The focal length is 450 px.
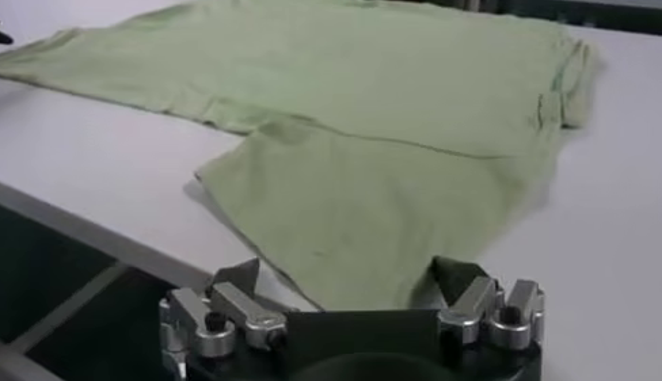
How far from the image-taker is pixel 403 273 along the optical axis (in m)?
0.24

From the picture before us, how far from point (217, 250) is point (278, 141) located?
114 mm

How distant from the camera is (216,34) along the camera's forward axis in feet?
1.90

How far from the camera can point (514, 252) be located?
259 mm

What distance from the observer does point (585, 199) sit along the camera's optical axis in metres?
0.30

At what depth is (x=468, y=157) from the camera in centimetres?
33.5

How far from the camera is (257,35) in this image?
22.62 inches

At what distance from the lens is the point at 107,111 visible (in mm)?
407

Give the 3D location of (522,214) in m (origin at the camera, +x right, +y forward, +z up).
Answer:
(0.123, 0.287, -0.016)

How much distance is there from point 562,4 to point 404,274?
1.45 meters

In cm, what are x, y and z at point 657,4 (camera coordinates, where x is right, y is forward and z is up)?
(81.9, 109.1, 46.6)

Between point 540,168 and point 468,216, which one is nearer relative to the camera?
point 468,216

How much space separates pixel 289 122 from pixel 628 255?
25.7cm

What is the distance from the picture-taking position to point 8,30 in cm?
61.0

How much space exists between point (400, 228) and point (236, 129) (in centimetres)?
17.4

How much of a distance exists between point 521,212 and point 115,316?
108.8 centimetres

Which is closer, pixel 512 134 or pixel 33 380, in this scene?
pixel 512 134

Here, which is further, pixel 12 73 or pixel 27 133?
pixel 12 73

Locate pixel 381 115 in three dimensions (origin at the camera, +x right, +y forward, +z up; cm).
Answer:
(4.5, 39.2, 6.6)

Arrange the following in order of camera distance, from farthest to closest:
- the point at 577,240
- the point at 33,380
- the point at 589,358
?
the point at 33,380 > the point at 577,240 > the point at 589,358

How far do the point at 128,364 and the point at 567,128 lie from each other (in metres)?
1.01

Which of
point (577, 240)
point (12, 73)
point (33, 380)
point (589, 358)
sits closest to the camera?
point (589, 358)

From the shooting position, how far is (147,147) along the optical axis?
0.36 m
